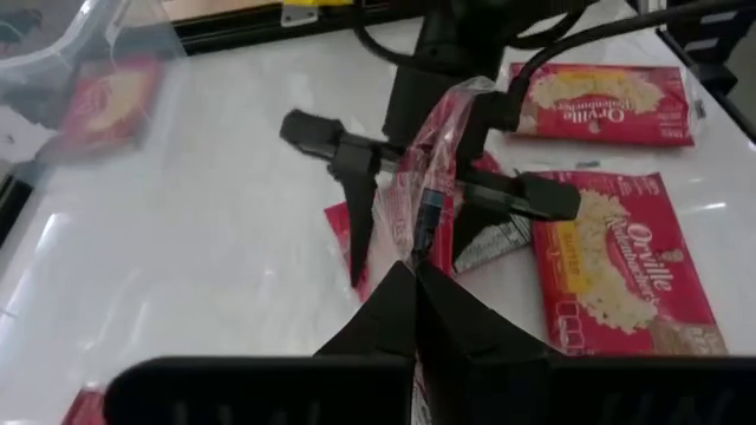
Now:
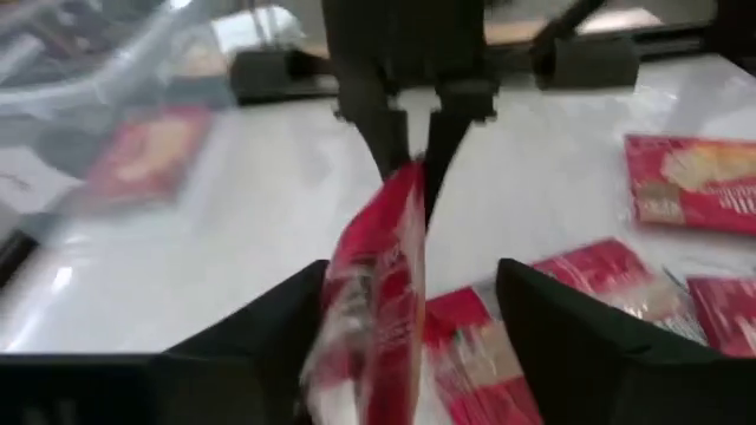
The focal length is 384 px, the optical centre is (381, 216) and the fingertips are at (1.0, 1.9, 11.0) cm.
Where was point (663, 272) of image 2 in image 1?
[512, 170]
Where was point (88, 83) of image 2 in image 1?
[48, 49]
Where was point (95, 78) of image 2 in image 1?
[55, 44]
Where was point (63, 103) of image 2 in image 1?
[32, 68]
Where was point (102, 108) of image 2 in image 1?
[64, 68]
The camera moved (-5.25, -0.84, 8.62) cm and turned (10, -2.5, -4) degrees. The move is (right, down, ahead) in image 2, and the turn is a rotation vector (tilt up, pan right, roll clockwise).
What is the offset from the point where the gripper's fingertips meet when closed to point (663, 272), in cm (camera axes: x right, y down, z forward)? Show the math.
Match in image 1: (512, 170)
Lens distortion: small
Corrected for the turn = (512, 170) rotated by (-10, 2.5, 4) degrees = (531, 247)
Parallax in x = 531 - 663 = -132 px
Pixels from centre = 531 - 381 = 150 px
Depth = (focal length * move right - pixels from centre * move ahead) / parallax = (384 * (-5.25) - 150 * 8.62) / (-132) = (-2016 - 1293) / (-132) = -3309 / (-132) = 25.1 cm
Right of the camera ~ 18.7 cm
Down from the camera ~ 3.7 cm
Offset = (right, down, depth) - fingertips = (18.7, 3.7, 25.1) - (1.0, 1.9, 11.0) = (17.7, 1.8, 14.1) cm
Between the fingers? no
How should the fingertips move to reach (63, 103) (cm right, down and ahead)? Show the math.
Match in image 1: (32, 68)
Lens distortion: small
Corrected for the turn = (32, 68) rotated by (-10, 2.5, 4) degrees = (86, 124)
Parallax in x = 86 - 63 = 23 px
Pixels from centre = 86 - 381 = -295 px
Depth = (focal length * move right - pixels from centre * move ahead) / parallax = (384 * (-5.25) - (-295) * 8.62) / 23 = (-2016 - (-2542.9)) / 23 = 526.9 / 23 = 22.9 cm
Right of the camera ~ -19.3 cm
Down from the camera ~ -6.9 cm
Offset = (right, down, depth) - fingertips = (-19.3, -6.9, 22.9) - (1.0, 1.9, 11.0) = (-20.3, -8.8, 11.9) cm
Between the fingers? no
